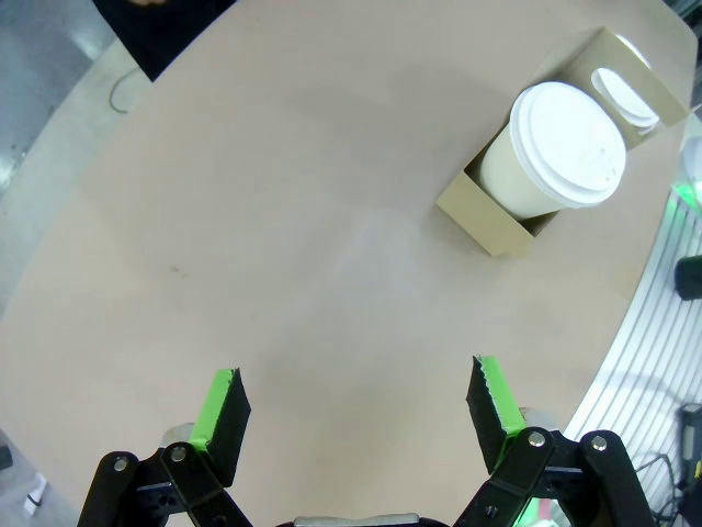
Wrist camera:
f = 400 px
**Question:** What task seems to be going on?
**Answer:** Handling a cup in a cardboard carrier

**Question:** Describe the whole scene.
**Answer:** A black gripper with green-lined fingers is open over a mostly bare beige tabletop. At the upper right, a white-lidded paper cup sits in a brown cardboard carrier. A ridged metallic surface and some dark equipment are visible past the table's right edge.

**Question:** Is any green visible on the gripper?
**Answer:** Yes, on its fingertips

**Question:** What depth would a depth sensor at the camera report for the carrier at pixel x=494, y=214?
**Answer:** 33 cm.

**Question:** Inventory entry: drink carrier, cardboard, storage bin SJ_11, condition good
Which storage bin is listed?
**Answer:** SJ_11

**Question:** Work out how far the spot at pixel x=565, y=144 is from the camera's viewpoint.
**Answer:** 22 cm.

